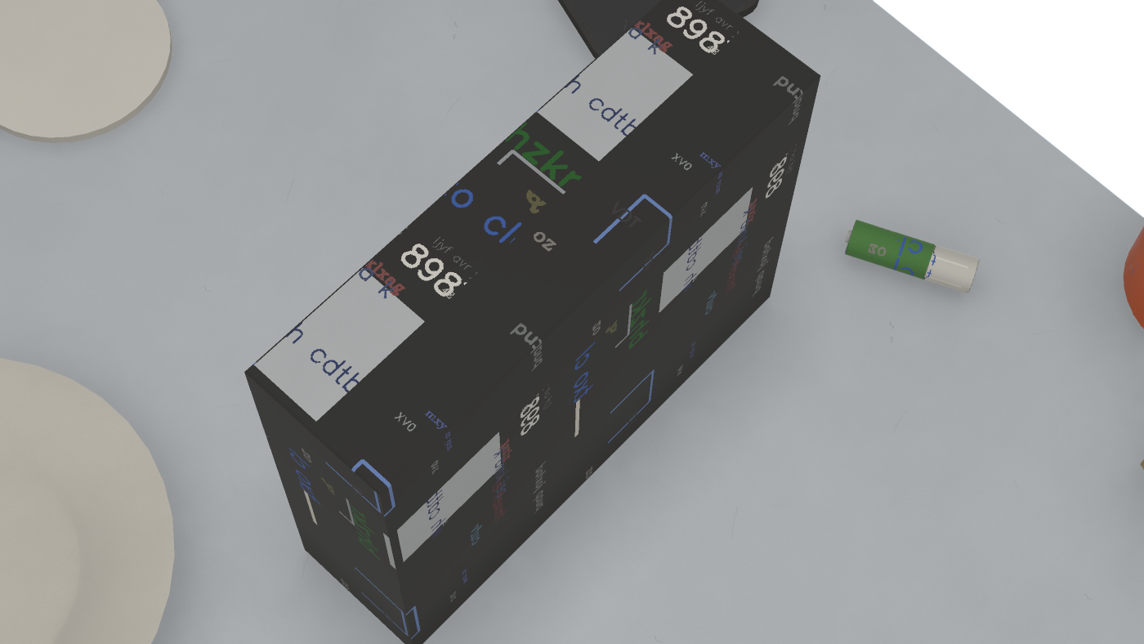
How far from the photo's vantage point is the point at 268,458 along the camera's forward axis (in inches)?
27.56

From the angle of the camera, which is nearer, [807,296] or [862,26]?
[807,296]

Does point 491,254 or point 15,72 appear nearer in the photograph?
point 491,254

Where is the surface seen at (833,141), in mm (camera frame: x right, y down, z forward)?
(106, -73, 765)

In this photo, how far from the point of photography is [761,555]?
26.98 inches

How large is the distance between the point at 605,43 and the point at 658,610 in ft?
0.789

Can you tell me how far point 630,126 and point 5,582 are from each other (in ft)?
0.929

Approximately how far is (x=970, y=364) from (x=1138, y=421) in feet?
0.216

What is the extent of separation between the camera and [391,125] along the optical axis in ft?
2.513

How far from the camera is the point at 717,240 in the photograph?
626 mm

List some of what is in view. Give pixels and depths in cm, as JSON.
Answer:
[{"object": "battery", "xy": [911, 256], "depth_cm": 72.6}]

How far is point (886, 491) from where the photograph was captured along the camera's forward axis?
27.44 inches

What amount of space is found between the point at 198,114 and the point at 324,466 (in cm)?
25.8

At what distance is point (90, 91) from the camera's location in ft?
2.516

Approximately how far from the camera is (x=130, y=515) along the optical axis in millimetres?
676

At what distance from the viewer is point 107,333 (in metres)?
0.722

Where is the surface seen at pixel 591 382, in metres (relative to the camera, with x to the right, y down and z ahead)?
(0.006, 0.020, 0.619)
